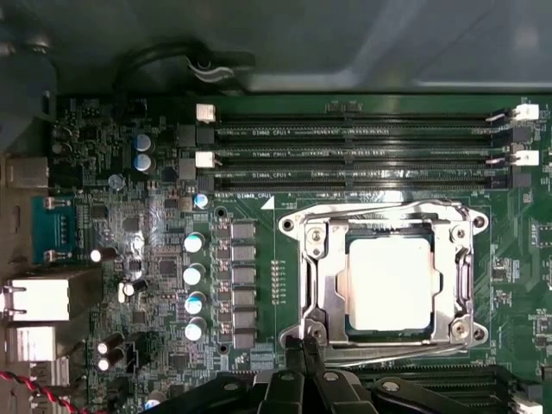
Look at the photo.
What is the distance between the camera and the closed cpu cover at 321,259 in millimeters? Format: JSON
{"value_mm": 160}
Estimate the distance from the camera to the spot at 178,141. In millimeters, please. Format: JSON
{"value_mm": 161}
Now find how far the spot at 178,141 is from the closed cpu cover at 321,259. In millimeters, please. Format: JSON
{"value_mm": 87}
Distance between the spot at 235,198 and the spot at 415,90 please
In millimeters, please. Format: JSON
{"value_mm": 102}
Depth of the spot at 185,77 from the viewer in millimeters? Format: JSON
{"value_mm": 147}
